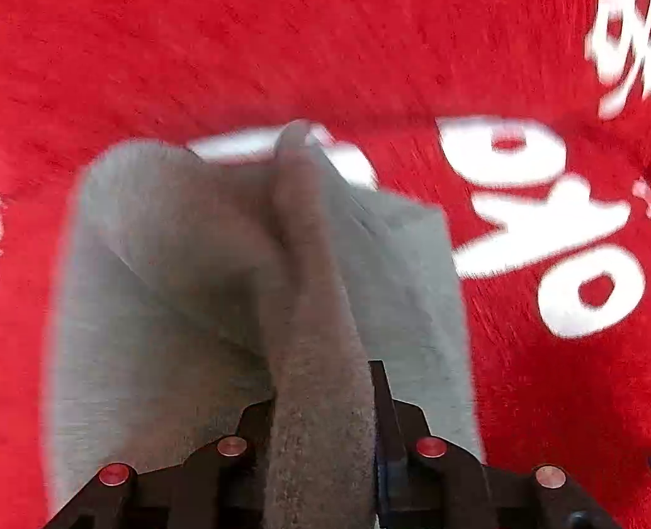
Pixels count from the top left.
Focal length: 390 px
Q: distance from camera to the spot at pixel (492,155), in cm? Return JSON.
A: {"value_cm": 26.8}
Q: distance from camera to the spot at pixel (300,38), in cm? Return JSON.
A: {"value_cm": 18.3}
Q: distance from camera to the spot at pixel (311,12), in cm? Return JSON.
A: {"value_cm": 17.0}
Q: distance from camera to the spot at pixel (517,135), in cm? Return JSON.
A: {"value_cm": 27.8}
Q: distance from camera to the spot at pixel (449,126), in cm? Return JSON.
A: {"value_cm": 26.6}
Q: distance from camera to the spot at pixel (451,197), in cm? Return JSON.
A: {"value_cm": 25.7}
